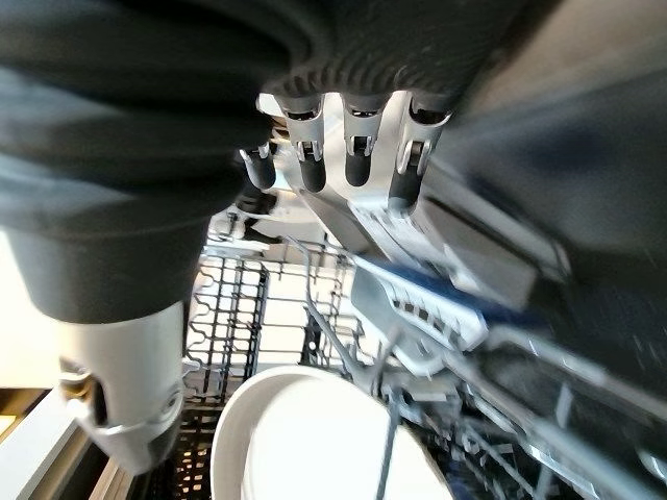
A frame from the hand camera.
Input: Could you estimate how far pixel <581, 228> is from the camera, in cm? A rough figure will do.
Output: around 11cm
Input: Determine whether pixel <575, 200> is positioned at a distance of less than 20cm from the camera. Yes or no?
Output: yes
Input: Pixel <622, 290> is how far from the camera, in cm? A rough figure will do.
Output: around 12cm
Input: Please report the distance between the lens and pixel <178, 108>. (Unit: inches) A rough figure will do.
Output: around 2in
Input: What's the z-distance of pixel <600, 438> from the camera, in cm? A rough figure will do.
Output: around 15cm
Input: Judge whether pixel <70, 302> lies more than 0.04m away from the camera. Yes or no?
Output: yes
